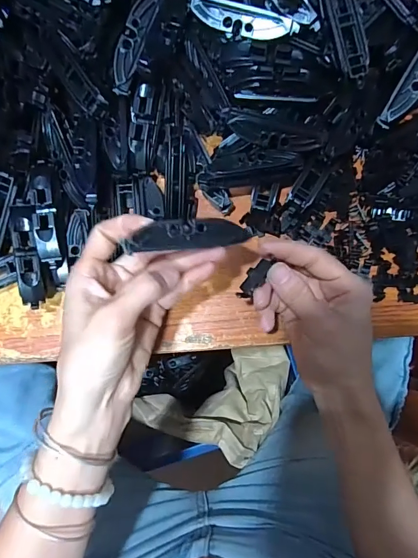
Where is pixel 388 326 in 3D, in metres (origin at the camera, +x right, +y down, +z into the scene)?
(0.149, 0.041, 0.312)

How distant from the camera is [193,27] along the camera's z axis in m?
0.300

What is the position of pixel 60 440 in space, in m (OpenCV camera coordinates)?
(-0.088, 0.096, 0.223)

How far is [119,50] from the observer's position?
0.288 metres

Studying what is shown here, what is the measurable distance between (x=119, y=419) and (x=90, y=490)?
5.1cm

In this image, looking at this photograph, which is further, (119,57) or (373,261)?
(373,261)

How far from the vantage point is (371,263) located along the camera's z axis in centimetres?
31.7

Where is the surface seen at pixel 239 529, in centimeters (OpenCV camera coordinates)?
(3.0, 24.9, 36.3)

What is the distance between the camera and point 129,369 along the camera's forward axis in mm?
241

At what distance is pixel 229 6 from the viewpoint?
0.936ft

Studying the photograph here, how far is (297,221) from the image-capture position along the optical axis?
31.5 cm

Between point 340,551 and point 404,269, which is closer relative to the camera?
point 404,269

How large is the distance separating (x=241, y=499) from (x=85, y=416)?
0.903 ft

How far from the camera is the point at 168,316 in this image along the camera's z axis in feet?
1.023

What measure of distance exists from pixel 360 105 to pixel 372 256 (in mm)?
118

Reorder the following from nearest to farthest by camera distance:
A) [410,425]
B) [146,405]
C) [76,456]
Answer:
1. [76,456]
2. [410,425]
3. [146,405]

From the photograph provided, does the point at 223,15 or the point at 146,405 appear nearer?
the point at 223,15

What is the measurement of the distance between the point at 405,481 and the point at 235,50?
0.343m

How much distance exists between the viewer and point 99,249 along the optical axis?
24.6cm

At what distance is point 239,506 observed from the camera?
0.405m

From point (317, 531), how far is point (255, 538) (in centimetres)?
7.0

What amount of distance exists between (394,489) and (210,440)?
307 mm

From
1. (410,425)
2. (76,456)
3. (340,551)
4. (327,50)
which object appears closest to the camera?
(76,456)
